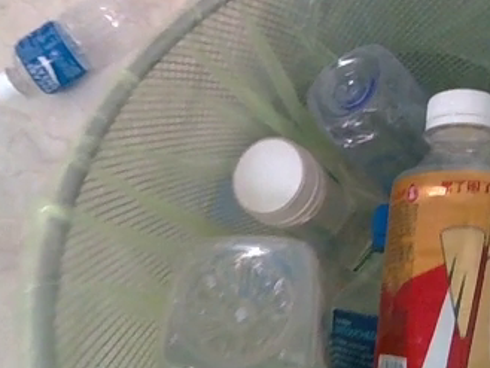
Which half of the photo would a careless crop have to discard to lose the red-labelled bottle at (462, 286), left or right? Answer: Right
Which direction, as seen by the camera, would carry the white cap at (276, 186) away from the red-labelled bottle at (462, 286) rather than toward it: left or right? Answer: Left
